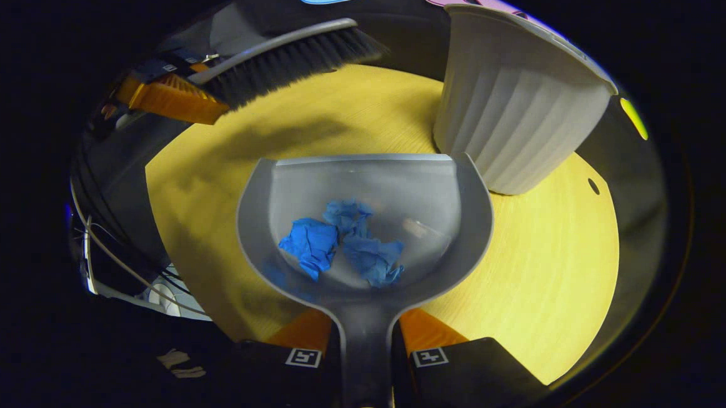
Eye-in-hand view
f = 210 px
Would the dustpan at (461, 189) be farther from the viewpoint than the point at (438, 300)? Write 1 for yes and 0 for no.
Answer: 1
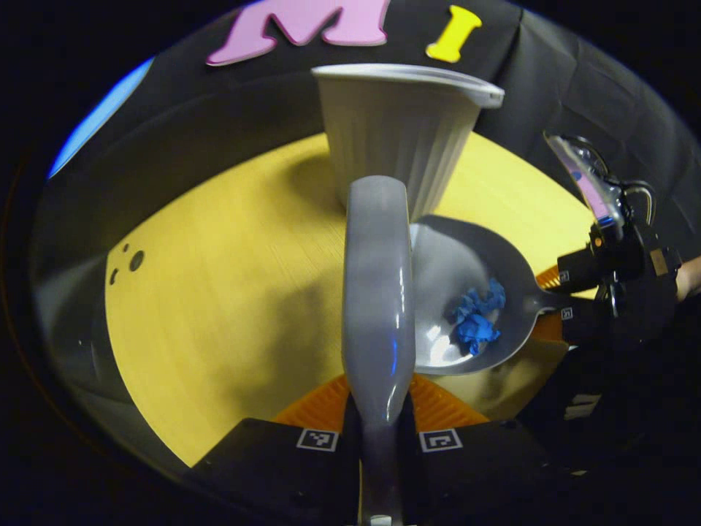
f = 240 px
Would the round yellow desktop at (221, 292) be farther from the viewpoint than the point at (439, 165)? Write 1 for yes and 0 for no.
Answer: 1
